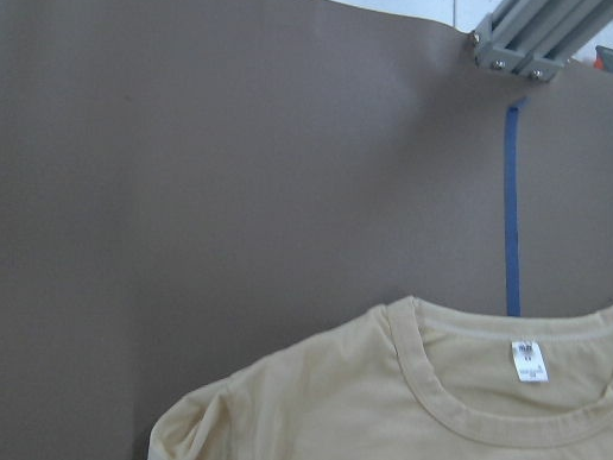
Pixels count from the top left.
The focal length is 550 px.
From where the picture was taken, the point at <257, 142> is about 14.6 inches away.
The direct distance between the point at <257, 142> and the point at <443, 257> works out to 5.8 inches.
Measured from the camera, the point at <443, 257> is 14.9 inches away.
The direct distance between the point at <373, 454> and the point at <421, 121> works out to 9.1 inches.
